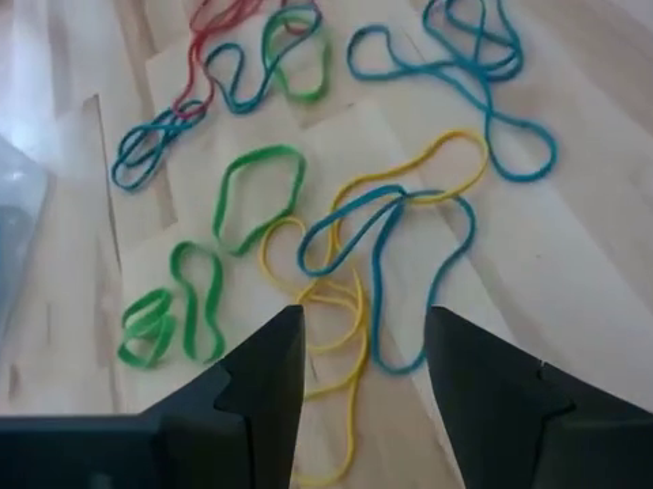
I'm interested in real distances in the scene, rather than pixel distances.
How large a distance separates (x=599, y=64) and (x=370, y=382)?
17.9cm

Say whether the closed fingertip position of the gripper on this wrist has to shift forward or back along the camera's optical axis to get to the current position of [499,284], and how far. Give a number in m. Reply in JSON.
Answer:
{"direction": "forward", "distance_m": 0.072}

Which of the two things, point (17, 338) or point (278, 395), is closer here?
point (278, 395)

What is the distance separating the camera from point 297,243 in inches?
8.78

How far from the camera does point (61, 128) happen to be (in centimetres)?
33.8

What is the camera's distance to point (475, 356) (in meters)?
0.077

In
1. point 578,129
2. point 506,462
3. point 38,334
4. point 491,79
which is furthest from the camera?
point 38,334

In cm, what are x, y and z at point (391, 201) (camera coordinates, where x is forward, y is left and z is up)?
(21.1, -3.1, 2.0)

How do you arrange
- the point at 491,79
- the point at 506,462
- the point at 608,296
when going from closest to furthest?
1. the point at 506,462
2. the point at 608,296
3. the point at 491,79

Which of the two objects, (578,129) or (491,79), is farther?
(491,79)

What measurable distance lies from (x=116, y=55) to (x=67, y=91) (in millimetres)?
51

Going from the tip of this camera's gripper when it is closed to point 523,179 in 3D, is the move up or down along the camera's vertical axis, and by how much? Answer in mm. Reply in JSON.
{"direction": "up", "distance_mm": 49}

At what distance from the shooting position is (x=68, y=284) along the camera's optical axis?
27.1cm

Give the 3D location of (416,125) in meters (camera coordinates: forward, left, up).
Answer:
(0.225, -0.046, 0.061)

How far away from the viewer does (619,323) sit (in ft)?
0.527

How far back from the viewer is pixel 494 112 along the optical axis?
8.34 inches

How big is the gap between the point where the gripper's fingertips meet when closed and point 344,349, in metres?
0.088

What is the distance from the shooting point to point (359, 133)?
0.773 ft

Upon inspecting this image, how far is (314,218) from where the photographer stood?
0.226 m

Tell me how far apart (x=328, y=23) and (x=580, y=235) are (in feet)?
0.645

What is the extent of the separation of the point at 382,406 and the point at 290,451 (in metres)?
0.100

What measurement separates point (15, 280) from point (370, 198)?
24.4 centimetres

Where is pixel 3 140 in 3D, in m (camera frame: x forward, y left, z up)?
(0.345, 0.255, 0.082)

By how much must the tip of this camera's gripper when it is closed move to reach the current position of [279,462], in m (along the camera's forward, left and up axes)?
(-0.033, 0.018, -0.018)

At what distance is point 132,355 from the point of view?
23.1 centimetres

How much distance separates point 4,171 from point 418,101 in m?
0.319

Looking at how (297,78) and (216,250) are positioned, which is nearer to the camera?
(216,250)
